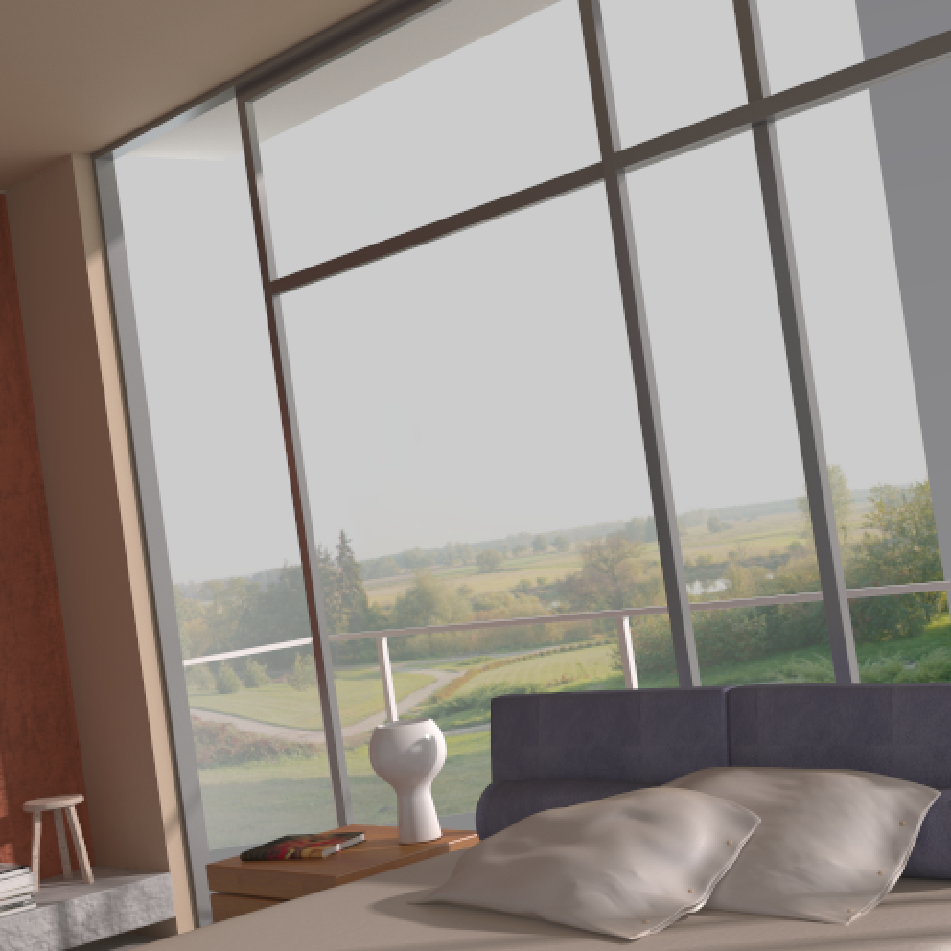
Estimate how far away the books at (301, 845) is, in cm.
500.4
